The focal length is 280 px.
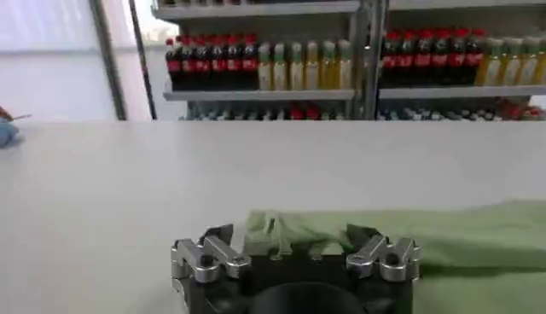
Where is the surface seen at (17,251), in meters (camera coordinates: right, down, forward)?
(-0.244, 0.086, 0.267)

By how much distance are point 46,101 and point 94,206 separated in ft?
7.409

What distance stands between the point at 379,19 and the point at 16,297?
122.1 centimetres

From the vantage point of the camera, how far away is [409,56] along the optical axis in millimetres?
1213

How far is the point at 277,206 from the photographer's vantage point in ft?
1.053

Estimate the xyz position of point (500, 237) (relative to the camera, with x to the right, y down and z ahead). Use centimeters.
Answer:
(20.3, 6.9, 25.0)

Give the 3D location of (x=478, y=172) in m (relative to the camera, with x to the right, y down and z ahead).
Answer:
(0.277, 0.016, 0.378)

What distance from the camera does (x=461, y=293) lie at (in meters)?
0.213

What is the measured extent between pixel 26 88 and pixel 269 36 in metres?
1.808

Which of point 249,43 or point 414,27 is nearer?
point 249,43

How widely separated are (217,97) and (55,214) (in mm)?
1038

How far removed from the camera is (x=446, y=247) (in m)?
0.246

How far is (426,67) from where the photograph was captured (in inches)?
48.20

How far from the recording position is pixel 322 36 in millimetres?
1457

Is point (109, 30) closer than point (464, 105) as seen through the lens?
No

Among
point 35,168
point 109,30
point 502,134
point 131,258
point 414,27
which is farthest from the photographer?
point 109,30

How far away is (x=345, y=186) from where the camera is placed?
0.355 m

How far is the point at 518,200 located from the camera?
12.14 inches

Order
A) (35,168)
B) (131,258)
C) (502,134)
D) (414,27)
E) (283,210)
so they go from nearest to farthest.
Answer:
(131,258), (283,210), (35,168), (502,134), (414,27)

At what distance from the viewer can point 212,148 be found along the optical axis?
49.1cm

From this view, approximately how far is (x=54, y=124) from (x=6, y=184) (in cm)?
32.7

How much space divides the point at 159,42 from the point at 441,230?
5.984ft
